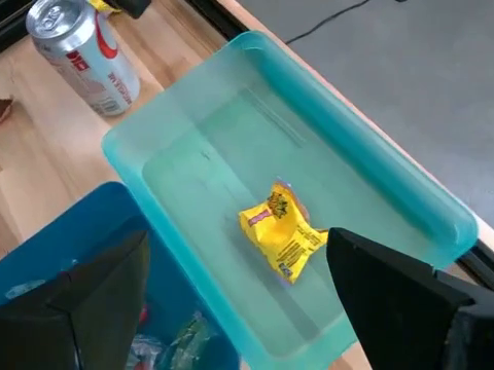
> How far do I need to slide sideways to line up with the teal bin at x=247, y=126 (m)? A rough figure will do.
0.03 m right
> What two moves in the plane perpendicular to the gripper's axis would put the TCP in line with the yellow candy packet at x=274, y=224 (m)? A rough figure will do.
0.05 m right and 0.08 m down
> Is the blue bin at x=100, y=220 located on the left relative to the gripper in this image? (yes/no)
yes
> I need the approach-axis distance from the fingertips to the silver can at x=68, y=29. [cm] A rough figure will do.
21 cm
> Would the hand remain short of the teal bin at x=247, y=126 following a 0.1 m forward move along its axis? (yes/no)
yes
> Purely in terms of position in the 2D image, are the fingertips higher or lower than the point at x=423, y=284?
higher
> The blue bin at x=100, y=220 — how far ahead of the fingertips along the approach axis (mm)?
189 mm
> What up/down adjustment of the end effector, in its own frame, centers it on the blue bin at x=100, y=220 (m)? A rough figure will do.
0.09 m down
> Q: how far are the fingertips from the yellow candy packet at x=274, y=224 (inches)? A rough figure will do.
8 in
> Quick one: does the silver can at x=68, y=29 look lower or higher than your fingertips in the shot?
higher
